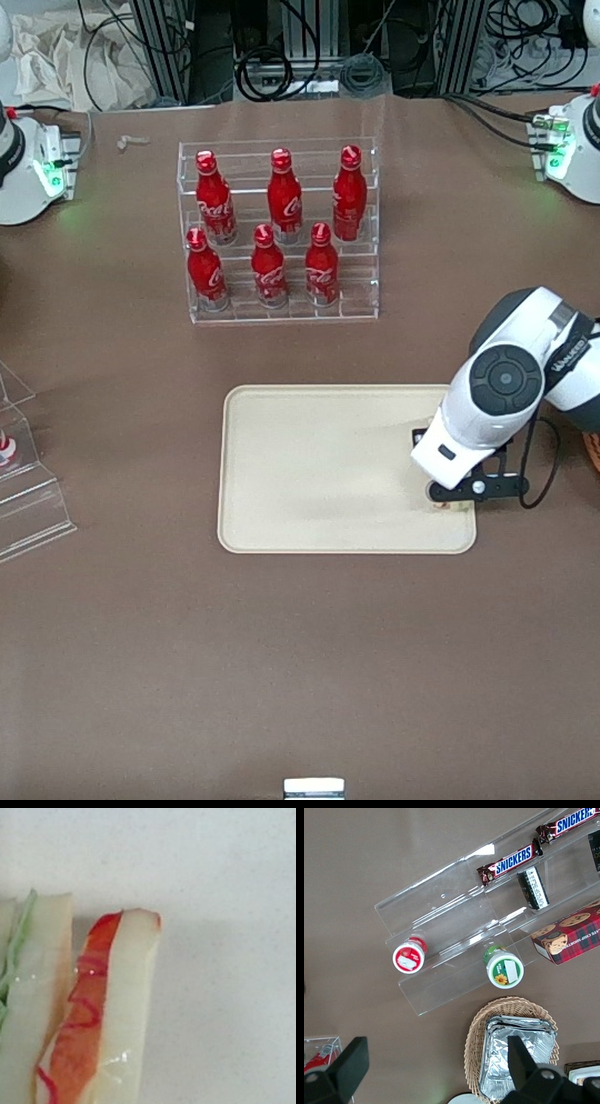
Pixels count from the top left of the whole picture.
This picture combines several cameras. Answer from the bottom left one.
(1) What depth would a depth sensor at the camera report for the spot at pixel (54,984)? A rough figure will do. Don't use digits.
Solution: fourteen centimetres
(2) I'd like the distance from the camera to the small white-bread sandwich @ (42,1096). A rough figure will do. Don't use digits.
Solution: twelve centimetres
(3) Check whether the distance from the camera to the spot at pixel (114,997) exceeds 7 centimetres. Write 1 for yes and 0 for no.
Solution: 1
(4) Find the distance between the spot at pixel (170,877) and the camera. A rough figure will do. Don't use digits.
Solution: twenty centimetres
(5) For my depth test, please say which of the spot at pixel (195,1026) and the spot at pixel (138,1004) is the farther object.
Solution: the spot at pixel (195,1026)
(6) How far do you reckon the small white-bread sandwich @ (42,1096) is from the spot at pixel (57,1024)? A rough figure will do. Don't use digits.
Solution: two centimetres
